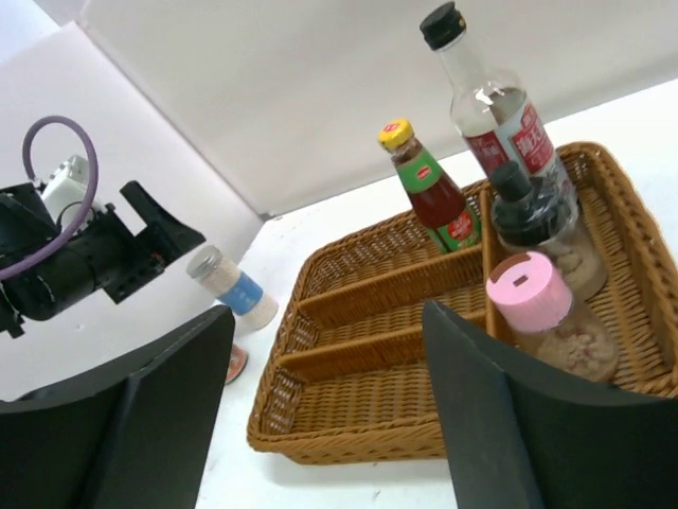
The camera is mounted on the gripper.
The point at column 534, row 441 is at a depth of 6.4 cm.
Looking at the point at column 582, row 195 and the point at column 78, row 423, the one further back is the point at column 582, row 195.
Seen from the camera, the point at column 177, row 467 lies at a depth of 9.9 cm.
The point at column 9, row 379 is at a depth of 65.6 cm.
A string stretched from the point at column 177, row 467 to the point at column 9, row 379 would measure 75.5 cm.
